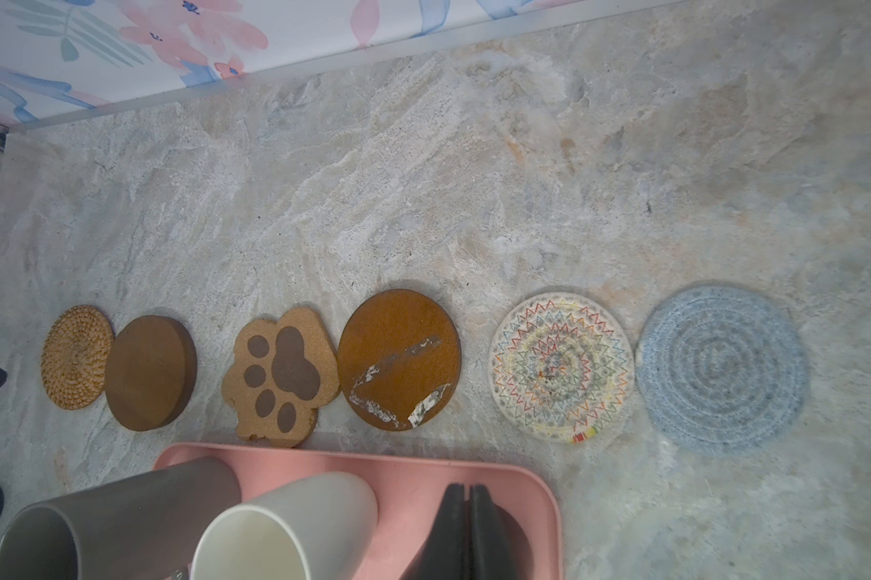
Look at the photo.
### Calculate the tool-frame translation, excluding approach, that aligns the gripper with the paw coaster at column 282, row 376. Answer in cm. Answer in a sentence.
It's 17.7 cm to the left and 11.0 cm down in the gripper's frame.

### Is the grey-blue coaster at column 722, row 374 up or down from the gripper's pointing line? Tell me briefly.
Move down.

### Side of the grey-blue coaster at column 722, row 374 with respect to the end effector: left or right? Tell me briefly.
Right, no doubt.

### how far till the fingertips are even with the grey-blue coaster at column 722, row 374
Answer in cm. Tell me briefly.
13.6 cm more.

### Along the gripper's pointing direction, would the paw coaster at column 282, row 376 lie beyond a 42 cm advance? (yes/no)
No

